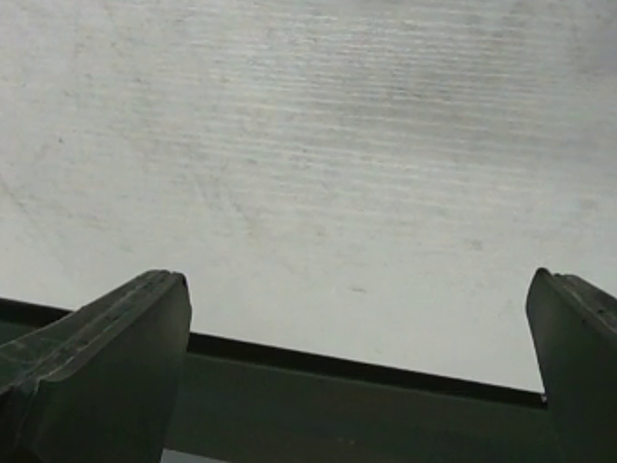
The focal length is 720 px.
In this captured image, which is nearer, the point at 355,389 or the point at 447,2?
the point at 447,2

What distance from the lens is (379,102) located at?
0.197 metres

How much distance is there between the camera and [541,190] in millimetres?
204

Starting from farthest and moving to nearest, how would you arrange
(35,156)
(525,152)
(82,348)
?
(35,156), (525,152), (82,348)

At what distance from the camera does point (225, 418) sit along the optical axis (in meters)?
0.417

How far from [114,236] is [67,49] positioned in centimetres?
9.6

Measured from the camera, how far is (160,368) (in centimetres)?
13.5

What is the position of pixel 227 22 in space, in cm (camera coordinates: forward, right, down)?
(19.2, -2.2, -5.7)

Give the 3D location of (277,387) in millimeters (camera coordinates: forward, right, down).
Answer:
(363, -15, 78)

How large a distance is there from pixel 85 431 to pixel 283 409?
288 millimetres

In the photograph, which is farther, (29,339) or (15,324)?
(15,324)

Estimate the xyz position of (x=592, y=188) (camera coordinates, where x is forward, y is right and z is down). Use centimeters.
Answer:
(19.7, 8.1, -1.2)

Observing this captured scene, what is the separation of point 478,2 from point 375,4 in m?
0.026

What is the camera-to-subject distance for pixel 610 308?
11.4 centimetres

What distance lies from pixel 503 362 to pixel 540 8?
0.163 m

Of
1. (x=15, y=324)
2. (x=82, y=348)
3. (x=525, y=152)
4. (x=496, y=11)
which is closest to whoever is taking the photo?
(x=82, y=348)

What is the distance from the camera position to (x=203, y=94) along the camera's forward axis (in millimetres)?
217

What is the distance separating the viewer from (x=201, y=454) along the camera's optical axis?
478 mm

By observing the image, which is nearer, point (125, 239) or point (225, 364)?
point (125, 239)

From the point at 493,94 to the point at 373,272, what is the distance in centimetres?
9.6

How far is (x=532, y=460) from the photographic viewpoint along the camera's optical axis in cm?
34.2

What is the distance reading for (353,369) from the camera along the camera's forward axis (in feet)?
1.071

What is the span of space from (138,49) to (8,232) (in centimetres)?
14.8
